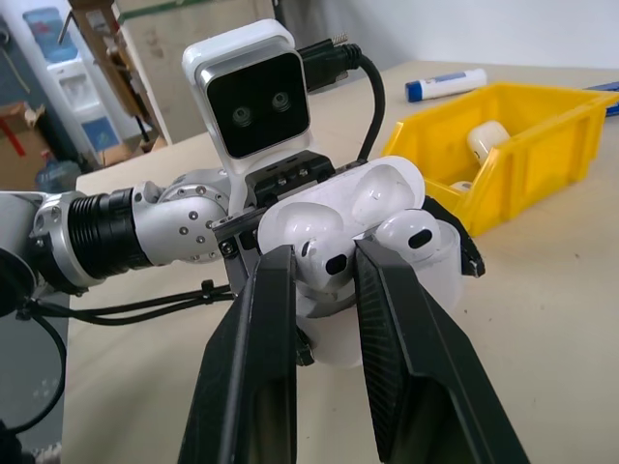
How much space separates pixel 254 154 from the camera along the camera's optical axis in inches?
7.10

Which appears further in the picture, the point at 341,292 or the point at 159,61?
the point at 159,61

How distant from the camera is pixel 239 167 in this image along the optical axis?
0.184 metres

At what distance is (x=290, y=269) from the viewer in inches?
3.13

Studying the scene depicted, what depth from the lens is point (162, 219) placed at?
0.789 feet

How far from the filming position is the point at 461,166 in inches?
16.51

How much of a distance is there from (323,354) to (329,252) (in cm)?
3.5

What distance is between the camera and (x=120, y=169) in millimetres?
749

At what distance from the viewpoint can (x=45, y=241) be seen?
0.239 m

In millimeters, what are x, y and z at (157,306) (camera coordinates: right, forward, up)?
(-129, 344, -67)

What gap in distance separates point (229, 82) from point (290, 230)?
0.245 feet

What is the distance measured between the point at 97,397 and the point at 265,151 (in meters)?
0.227

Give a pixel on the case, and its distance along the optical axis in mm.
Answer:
(378, 192), 124 mm

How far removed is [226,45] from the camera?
15.8 cm

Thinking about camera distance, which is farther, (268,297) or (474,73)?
(474,73)

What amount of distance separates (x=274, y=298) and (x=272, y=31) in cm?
13.2

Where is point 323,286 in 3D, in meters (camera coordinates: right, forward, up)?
(0.006, 0.104, -0.015)

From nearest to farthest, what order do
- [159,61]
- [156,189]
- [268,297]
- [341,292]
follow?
[268,297] < [341,292] < [156,189] < [159,61]
